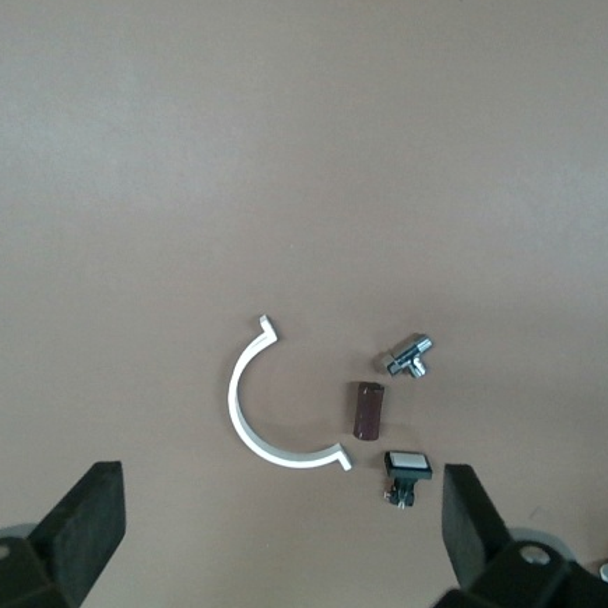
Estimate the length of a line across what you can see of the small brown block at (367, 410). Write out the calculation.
Physical size ≈ 6.5 cm
Edge pixels: (364, 441), (371, 384)
Size in pixels = √((371 − 364)² + (441 − 384)²) = 57 px
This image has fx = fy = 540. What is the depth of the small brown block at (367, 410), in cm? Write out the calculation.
Distance from the camera = focal length × physical size ÷ size in pixels = 540 × 6.5 ÷ 57 = 61.6 cm
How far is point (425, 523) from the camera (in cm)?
65.2
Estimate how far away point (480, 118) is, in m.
0.592
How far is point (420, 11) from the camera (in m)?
0.574
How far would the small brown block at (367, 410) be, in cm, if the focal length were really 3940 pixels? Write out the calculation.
Distance from the camera = focal length × physical size ÷ size in pixels = 3940 × 6.5 ÷ 57 = 449.3 cm
